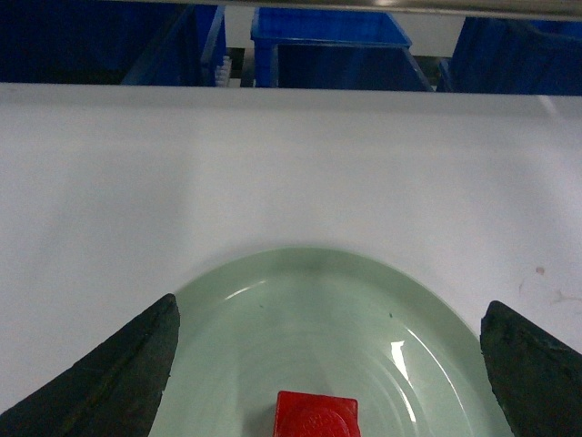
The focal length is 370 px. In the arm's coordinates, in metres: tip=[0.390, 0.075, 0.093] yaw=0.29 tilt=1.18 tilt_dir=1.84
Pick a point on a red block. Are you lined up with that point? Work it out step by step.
Red block: at (316, 417)
Going straight down, the gripper lands at: (311, 387)
Offset right in the image: about -0.002 m
Offset up in the image: about -0.020 m
Image right, in the arm's axes = (cos(yaw), sin(yaw)) = (cos(0.29), sin(0.29)) = (0.958, 0.286)
Image up, in the arm's axes = (-sin(yaw), cos(yaw)) = (-0.286, 0.958)
Move = offset right * image right + offset up * image up = -0.002 * (0.958, 0.286) + (-0.020) * (-0.286, 0.958) = (0.004, -0.020) m
Target = tip + move = (0.390, 0.075) + (0.004, -0.020) = (0.394, 0.055) m
Length of the move = sqrt(0.004^2 + (-0.020)^2) = 0.02040 m
Lined up (within 0.02 m)? 0.02040 >= 0.02, so no
